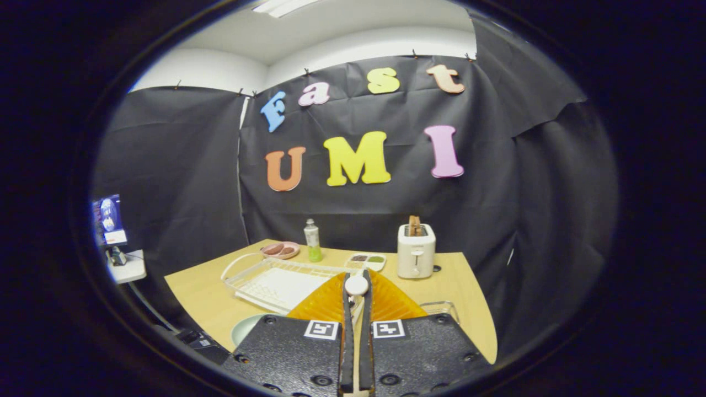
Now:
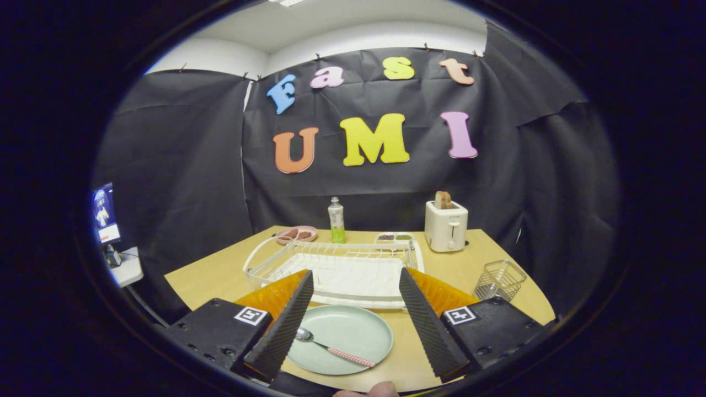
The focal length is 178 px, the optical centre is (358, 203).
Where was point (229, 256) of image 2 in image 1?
[220, 264]
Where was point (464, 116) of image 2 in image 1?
[450, 129]
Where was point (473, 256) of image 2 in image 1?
[437, 284]
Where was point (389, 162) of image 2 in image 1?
[370, 182]
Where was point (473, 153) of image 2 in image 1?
[458, 171]
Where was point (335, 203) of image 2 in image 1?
[310, 225]
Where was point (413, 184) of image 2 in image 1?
[394, 205]
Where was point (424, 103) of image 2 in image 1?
[408, 118]
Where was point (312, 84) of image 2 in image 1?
[300, 101]
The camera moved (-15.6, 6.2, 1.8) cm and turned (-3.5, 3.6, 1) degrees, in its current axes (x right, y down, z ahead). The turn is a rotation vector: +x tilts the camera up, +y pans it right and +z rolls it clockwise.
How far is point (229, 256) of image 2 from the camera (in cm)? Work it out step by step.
Same point in image 1: (220, 264)
Lens distortion: too large to triangulate
Depth by eye ≈ 54.2 cm
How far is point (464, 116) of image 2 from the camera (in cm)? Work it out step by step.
Same point in image 1: (450, 129)
Lens distortion: too large to triangulate
Depth by eye ≈ 72.7 cm
